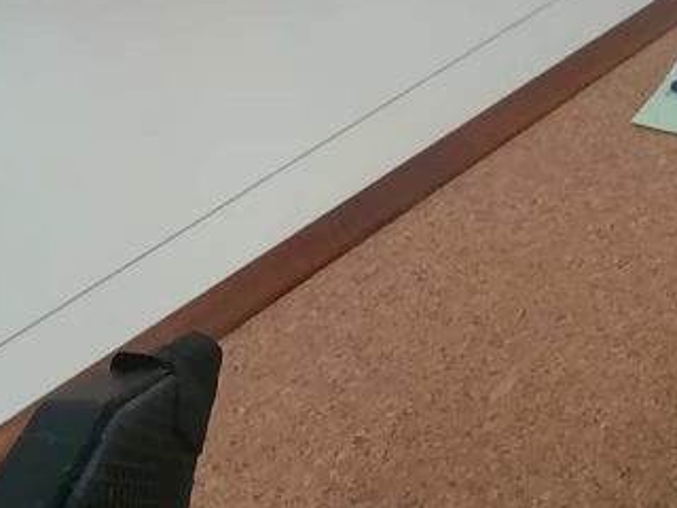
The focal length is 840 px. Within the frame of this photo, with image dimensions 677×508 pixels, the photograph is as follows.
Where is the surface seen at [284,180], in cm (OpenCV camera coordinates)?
(-1.8, -2.6, 30.1)

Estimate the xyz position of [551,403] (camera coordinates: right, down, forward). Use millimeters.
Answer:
(47, 33, 180)

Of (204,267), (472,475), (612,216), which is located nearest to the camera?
(472,475)

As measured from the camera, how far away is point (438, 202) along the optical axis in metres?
0.250

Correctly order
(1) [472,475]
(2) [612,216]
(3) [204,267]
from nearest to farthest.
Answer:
(1) [472,475]
(2) [612,216]
(3) [204,267]

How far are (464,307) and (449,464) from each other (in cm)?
5.0

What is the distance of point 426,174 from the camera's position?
25.9 centimetres

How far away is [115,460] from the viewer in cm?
7.6

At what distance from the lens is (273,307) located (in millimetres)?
227

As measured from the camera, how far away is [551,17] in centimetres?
36.3

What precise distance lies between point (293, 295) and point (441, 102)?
129mm

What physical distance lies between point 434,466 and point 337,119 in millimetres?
184

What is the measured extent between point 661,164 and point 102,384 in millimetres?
200

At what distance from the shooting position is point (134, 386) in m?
0.086

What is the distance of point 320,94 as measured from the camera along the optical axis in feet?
1.138

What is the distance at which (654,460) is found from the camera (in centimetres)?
16.2

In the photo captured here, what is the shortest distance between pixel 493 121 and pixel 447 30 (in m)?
0.113

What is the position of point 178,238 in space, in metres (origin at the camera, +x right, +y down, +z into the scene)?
(-0.053, -0.005, 0.286)

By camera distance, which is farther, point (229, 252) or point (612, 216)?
point (229, 252)

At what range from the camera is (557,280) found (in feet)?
0.693

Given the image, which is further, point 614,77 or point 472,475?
point 614,77

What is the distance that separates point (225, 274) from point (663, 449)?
0.148 metres

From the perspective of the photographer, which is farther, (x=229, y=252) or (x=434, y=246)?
(x=229, y=252)
